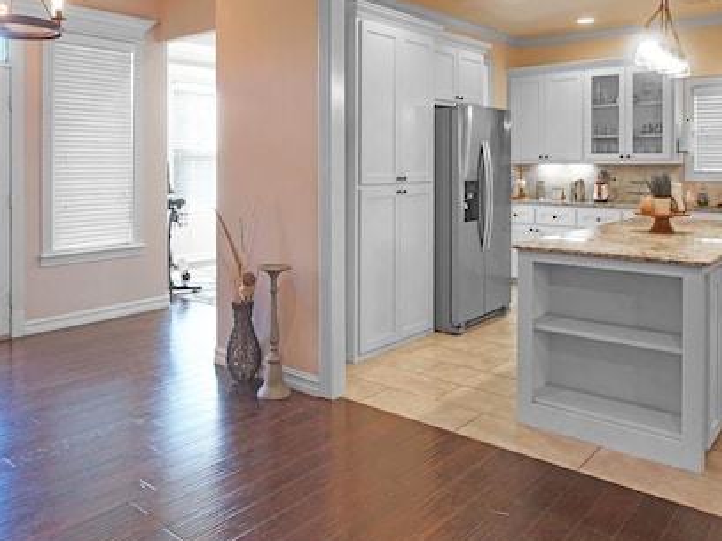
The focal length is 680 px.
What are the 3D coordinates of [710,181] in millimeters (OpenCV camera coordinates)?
(3500, -898, 6854)

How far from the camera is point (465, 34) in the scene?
7.09m

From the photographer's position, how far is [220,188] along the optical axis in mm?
4444

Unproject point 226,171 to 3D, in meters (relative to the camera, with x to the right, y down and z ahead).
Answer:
(-0.89, -0.66, 4.40)

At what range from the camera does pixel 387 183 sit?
484cm

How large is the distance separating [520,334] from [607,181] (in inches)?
181

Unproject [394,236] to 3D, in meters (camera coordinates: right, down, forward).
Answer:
(0.24, -0.25, 4.96)

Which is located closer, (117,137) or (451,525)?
(451,525)

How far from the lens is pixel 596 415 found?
3.41 meters

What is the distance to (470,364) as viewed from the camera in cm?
470

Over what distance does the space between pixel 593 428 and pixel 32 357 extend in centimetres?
375

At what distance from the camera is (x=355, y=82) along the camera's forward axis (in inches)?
177

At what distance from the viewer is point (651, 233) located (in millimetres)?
4085

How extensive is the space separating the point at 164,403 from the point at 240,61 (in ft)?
7.08

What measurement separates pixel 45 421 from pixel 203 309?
2.93 metres

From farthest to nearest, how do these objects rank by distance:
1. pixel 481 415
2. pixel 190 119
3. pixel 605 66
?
pixel 190 119 > pixel 605 66 > pixel 481 415

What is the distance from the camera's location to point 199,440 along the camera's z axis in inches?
133

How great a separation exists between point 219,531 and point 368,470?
30.7 inches

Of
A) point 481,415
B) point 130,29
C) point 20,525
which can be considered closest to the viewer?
point 20,525

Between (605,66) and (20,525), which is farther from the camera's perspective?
(605,66)

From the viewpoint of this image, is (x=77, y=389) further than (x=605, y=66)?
No

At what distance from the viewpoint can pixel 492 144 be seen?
5.75m

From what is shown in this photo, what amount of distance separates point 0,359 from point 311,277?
245 centimetres
